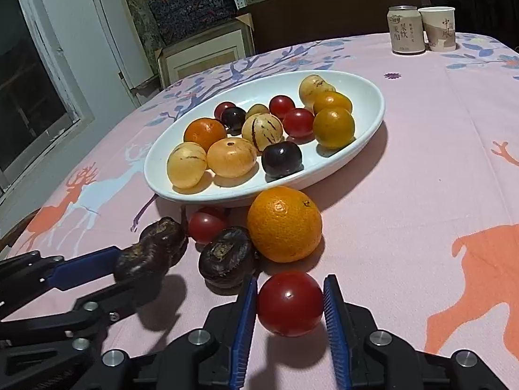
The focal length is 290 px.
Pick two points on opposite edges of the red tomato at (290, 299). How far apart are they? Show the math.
Physical span ≈ 2.9 cm
Edges: (290, 271), (290, 337)
Apparent span = 337 - 271 = 66 px
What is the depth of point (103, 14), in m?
1.07
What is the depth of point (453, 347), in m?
0.12
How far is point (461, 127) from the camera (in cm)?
24.1
